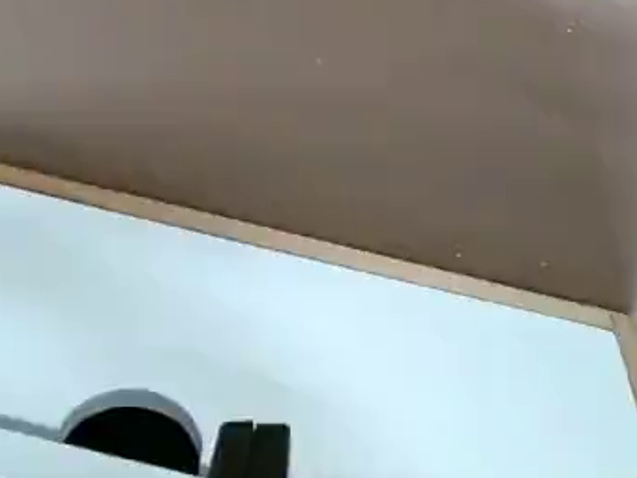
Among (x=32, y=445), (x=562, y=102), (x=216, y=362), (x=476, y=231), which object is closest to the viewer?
(x=32, y=445)

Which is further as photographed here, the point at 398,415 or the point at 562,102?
the point at 562,102

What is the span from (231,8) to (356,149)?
66 mm

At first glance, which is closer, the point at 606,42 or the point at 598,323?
the point at 606,42

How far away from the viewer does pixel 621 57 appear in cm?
23.2

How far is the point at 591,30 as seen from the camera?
228 mm

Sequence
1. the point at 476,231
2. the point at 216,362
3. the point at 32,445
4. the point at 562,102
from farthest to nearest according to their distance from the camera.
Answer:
1. the point at 476,231
2. the point at 562,102
3. the point at 216,362
4. the point at 32,445

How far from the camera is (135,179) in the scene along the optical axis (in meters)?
0.279

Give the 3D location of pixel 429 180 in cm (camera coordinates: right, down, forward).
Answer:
(4.1, -2.1, 26.6)

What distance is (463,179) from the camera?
0.264 m

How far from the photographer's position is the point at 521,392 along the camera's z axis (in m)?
0.241

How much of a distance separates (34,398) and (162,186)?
0.107 meters

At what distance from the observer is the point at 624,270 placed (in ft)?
0.916

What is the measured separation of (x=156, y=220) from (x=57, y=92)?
0.194ft

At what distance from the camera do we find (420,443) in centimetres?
21.4

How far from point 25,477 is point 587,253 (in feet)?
0.677

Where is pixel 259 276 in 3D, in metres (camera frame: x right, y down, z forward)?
(-0.021, 0.013, 0.258)

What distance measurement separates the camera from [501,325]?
267mm

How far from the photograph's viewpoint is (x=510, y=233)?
27.5 cm

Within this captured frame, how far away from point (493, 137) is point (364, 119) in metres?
0.045

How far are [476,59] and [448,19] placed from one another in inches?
0.65

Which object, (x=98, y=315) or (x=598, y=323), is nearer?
(x=98, y=315)

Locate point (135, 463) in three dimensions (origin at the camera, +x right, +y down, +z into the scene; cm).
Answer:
(-4.5, 5.5, 18.1)
